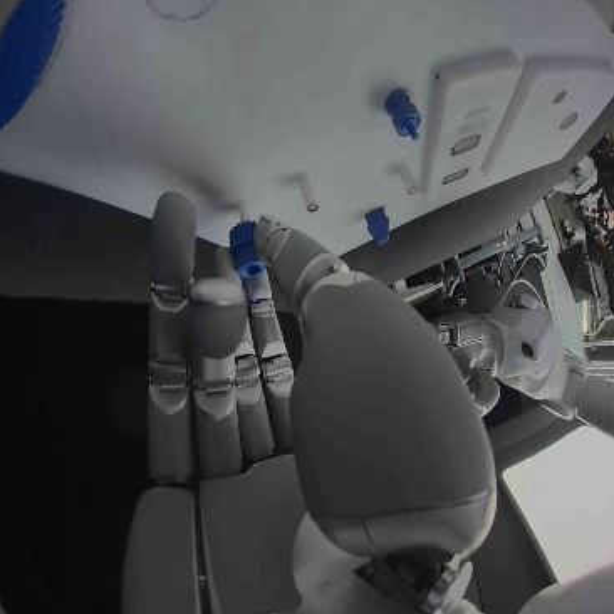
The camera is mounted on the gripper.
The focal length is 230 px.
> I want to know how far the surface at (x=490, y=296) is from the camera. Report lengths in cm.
Roughly 112.1 centimeters.
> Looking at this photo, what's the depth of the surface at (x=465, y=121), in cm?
Somewhere near 9.9 centimeters.
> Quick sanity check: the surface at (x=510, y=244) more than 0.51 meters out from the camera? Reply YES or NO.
YES.
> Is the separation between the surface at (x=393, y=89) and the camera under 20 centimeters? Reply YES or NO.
YES.
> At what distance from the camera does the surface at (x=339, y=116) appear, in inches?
Approximately 3.7 inches.
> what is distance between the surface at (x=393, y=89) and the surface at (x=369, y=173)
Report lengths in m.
They're about 0.060 meters apart.
